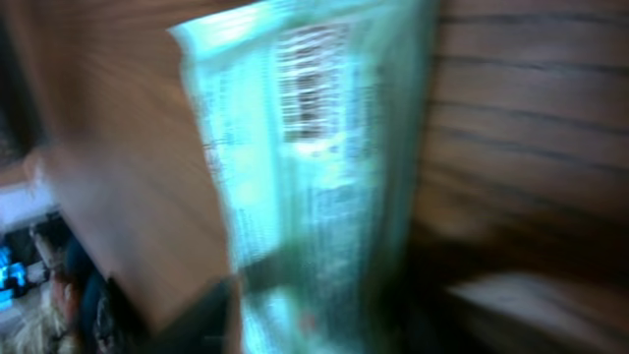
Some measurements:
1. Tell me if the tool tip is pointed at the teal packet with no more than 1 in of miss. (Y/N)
N.
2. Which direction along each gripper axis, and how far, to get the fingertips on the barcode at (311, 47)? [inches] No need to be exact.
0 in to the right, 3 in up, 0 in forward.
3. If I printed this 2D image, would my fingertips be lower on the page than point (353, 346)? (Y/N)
N.
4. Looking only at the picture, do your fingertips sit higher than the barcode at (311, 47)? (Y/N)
N.
